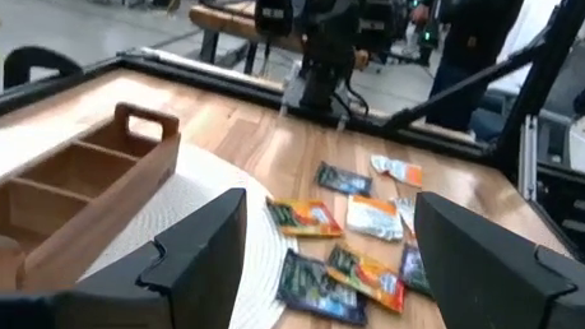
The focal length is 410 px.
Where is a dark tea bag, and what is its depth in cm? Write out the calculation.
Position in the image: (312, 293)
Opposite edges: (281, 277), (366, 298)
Apparent size = √((366 - 281)² + (298 - 277)²) = 88 px
Real size ≈ 8.0 cm
Distance from the camera = focal length · real size / apparent size = 410 · 8.0 / 88 = 37.3 cm
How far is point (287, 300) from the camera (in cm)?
33.3
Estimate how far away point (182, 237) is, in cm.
7.5
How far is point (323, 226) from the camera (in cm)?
45.5
